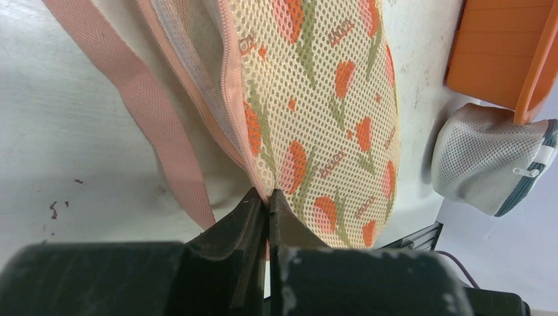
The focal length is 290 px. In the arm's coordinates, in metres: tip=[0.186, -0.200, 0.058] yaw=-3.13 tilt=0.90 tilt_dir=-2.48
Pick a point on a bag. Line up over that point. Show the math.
Bag: pixel (495, 155)
Going straight down, the gripper lands at: (215, 166)
Gap right in the image ~ 0.382 m
Gap up in the image ~ -0.067 m (measured parallel to the ground, though from here the point appears above the landing spot)
Image right, in the arm's axes = (cos(yaw), sin(yaw)) = (cos(-3.13), sin(-3.13)) = (-1.000, -0.012)
Image up, in the arm's axes = (-sin(yaw), cos(yaw)) = (0.012, -1.000)
Move = gap right * image right + gap up * image up = 0.382 * (-1.000, -0.012) + (-0.067) * (0.012, -1.000) = (-0.383, 0.062) m
New position = tip + move = (0.186, -0.200) + (-0.383, 0.062) = (-0.197, -0.138) m
Distance to move = sqrt((-0.383)**2 + 0.062**2) = 0.388 m
Lined up before moving (within 0.02 m)? 0.388 >= 0.02, so no
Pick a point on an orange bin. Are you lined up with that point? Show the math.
Orange bin: pixel (503, 72)
Going straight down, the gripper lands at: (215, 166)
Gap right in the image ~ 0.367 m
Gap up in the image ~ 0.043 m
Image right, in the arm's axes = (cos(yaw), sin(yaw)) = (cos(-3.13), sin(-3.13)) = (-1.000, -0.012)
Image up, in the arm's axes = (-sin(yaw), cos(yaw)) = (0.012, -1.000)
Move = gap right * image right + gap up * image up = 0.367 * (-1.000, -0.012) + 0.043 * (0.012, -1.000) = (-0.366, -0.047) m
New position = tip + move = (0.186, -0.200) + (-0.366, -0.047) = (-0.180, -0.247) m
Distance to move = sqrt((-0.366)**2 + (-0.047)**2) = 0.369 m
Lined up (within 0.02 m)? 0.369 >= 0.02, so no
